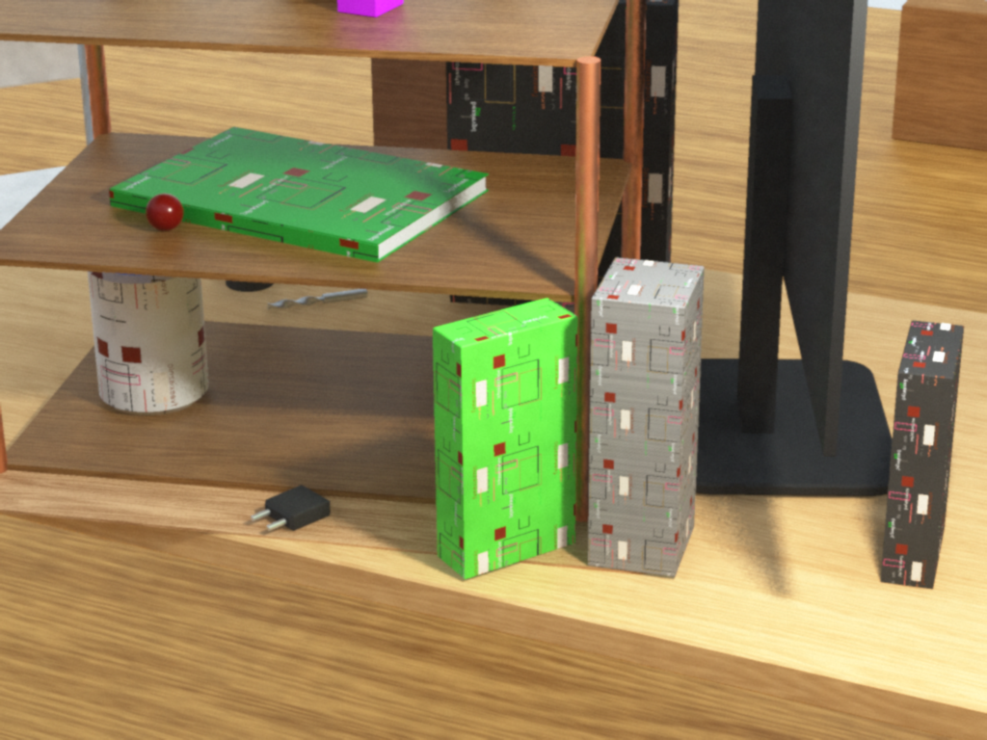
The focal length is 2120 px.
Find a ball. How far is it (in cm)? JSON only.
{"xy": [164, 212], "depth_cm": 156.7}
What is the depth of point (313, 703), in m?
2.931
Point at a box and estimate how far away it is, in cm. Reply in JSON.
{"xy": [644, 414], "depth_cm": 141.9}
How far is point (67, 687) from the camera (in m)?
2.972
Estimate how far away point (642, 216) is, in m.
1.835
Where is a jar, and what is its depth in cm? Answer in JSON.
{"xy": [148, 341], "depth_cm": 165.1}
